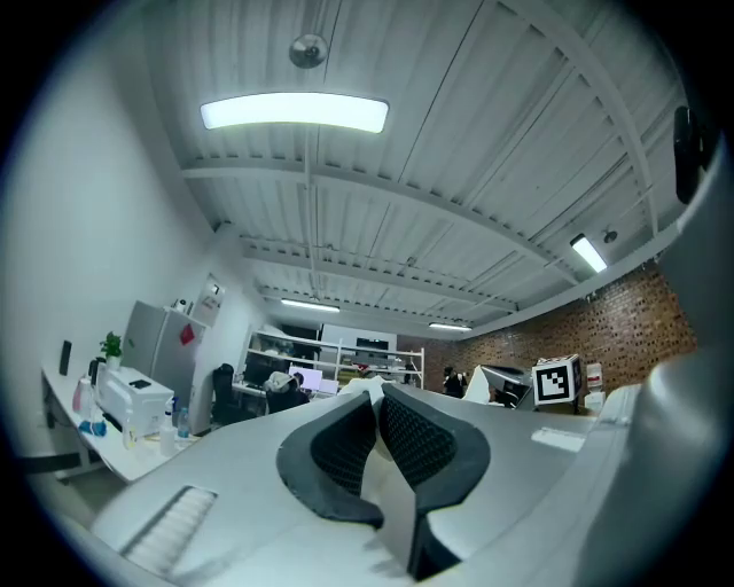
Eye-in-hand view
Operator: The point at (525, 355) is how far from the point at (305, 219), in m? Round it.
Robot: about 4.6 meters
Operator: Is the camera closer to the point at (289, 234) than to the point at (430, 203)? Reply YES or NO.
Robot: NO
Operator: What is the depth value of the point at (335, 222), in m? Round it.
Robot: about 1.9 meters
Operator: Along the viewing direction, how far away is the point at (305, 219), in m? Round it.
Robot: about 1.9 meters
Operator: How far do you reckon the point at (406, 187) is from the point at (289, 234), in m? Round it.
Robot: about 1.6 meters
